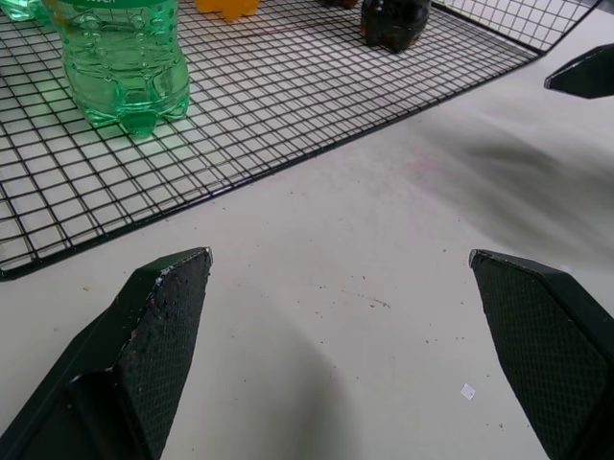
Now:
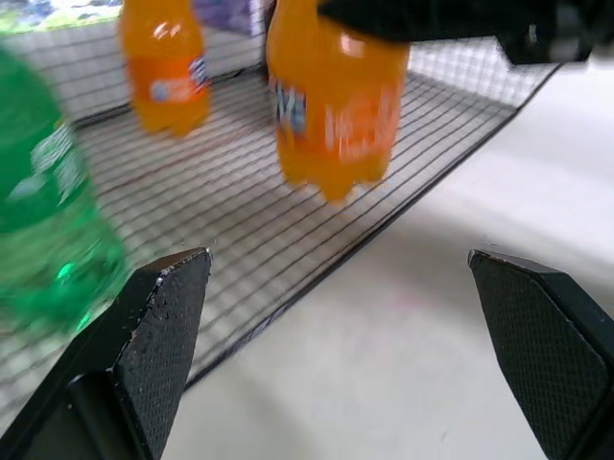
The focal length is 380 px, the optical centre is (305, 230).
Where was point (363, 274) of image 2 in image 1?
[382, 142]
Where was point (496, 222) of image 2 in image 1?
[502, 131]
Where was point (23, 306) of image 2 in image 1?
[104, 100]
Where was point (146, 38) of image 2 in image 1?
out of view
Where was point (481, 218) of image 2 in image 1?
[490, 125]
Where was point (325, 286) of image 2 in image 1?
[349, 144]
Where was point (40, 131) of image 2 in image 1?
out of view
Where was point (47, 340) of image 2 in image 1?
[115, 140]
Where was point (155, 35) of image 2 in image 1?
out of view
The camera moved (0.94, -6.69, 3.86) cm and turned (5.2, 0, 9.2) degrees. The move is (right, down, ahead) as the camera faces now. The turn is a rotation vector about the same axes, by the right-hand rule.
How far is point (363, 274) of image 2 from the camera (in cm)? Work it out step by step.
In image 1: (382, 142)
Lens distortion: small
With the camera's turn undone = (382, 142) rotated by (-5.2, 0, -9.2) degrees = (369, 167)
Shift in y = 167 - 274 = -107 px
Pixels from centre = 167 - 230 = -63 px
Depth = (focal length * move down - pixels from centre * move ahead) / shift = (380 * (-6.69) - (-63) * 3.86) / (-107) = (-2542.2 - (-243.18)) / (-107) = -2299.02 / (-107) = 21.5 cm
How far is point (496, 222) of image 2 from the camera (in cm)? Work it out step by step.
In image 1: (502, 131)
Lens distortion: small
With the camera's turn undone = (502, 131) rotated by (-5.2, 0, -9.2) degrees = (482, 138)
Shift in y = 138 - 222 = -84 px
Pixels from centre = 138 - 230 = -92 px
Depth = (focal length * move down - pixels from centre * move ahead) / shift = (380 * (-6.69) - (-92) * 3.86) / (-84) = (-2542.2 - (-355.12)) / (-84) = -2187.08 / (-84) = 26.0 cm
